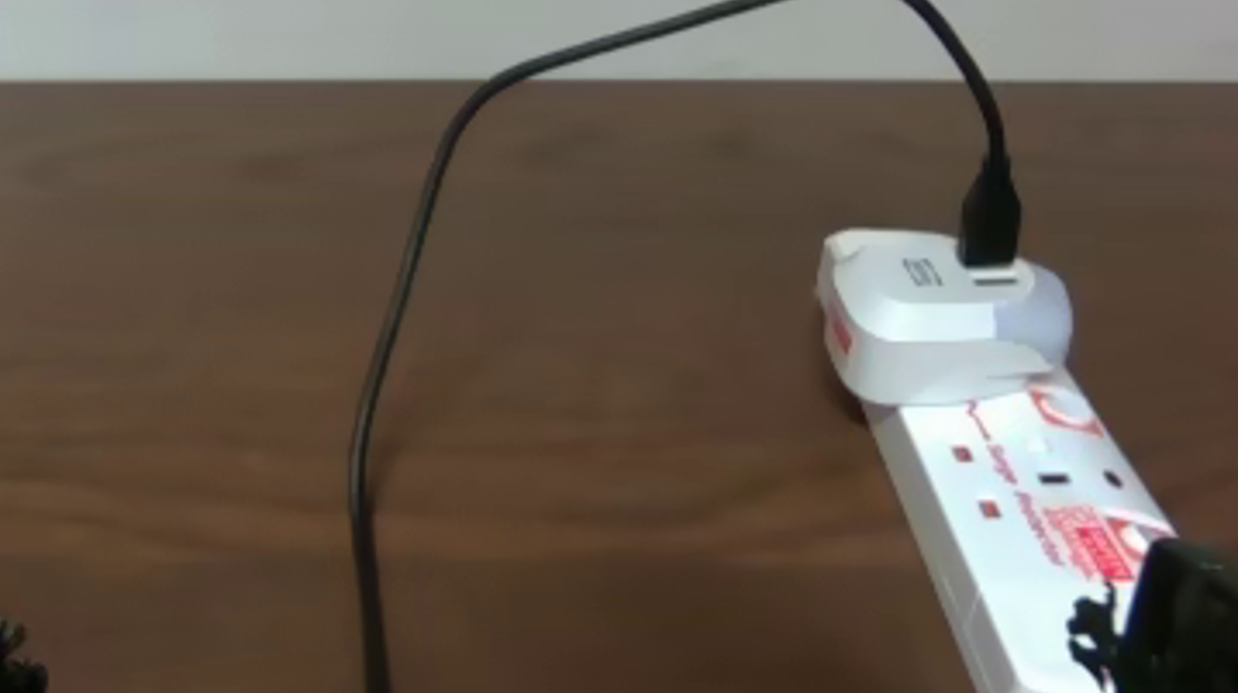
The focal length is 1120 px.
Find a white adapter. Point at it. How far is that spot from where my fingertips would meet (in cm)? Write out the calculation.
Where the fingertips would meet: at (532, 663), depth ~ 9.5 cm
White adapter: at (1032, 511), depth ~ 30.0 cm
Ahead = object depth - fingertip depth = 30.0 - 9.5 = 20.5 cm
Right of the fingertips ~ 13.4 cm
Down from the fingertips ~ 3.5 cm
Total distance = sqrt(ahead**2 + right**2 + down**2) = sqrt(20.5**2 + 13.4**2 + 3.5**2) = 24.7 cm
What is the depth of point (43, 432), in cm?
37.1
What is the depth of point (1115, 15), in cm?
61.0
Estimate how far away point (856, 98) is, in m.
0.598
